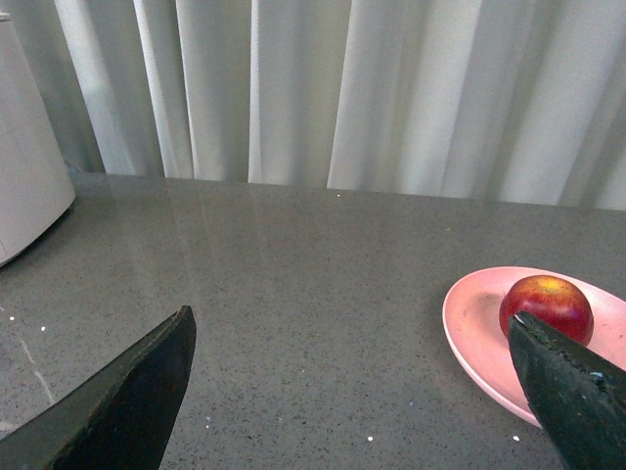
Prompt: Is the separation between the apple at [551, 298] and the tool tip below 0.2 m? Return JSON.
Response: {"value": false}

